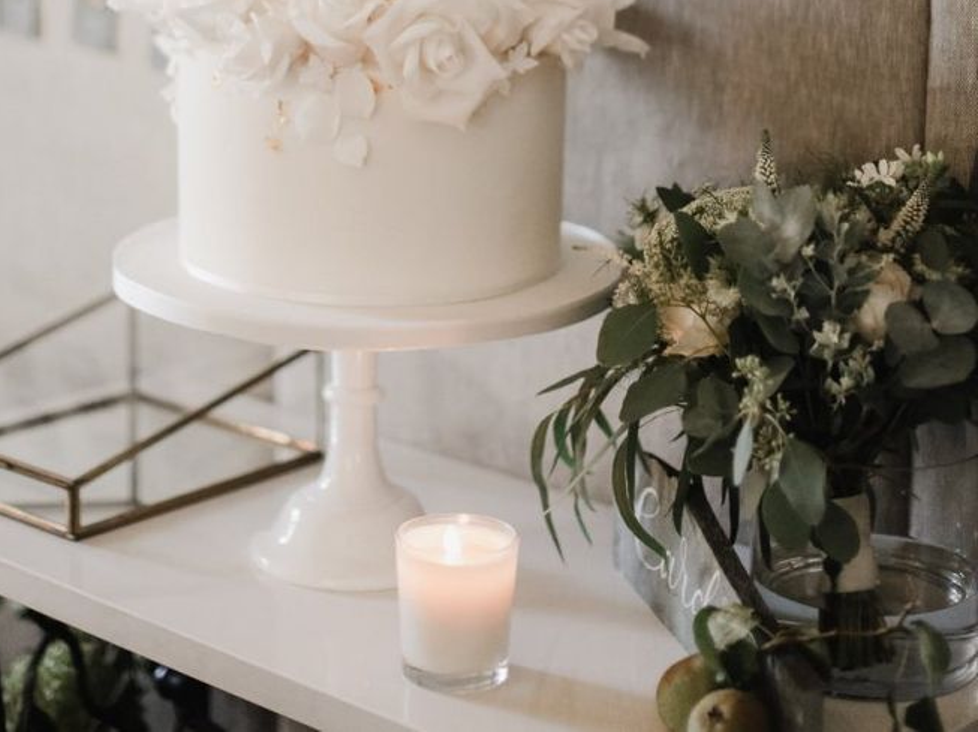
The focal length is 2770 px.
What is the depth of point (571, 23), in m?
1.713
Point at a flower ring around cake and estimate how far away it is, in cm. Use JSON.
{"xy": [369, 24], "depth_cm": 165.6}
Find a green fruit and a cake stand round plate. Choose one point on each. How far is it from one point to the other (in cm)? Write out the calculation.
Green fruit: at (728, 713), depth ≈ 156.2 cm
Cake stand round plate: at (361, 327), depth ≈ 166.5 cm
Difference across the image ≈ 29.8 cm
Depth difference = 166.5 - 156.2 = 10.3 cm
Straight-line distance = sqrt(difference across the image^2 + depth difference^2) = sqrt(29.8^2 + 10.3^2) = 31.5 cm
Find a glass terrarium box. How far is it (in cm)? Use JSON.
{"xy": [108, 422], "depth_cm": 219.5}
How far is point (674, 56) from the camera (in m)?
1.874
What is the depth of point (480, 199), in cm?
171.4
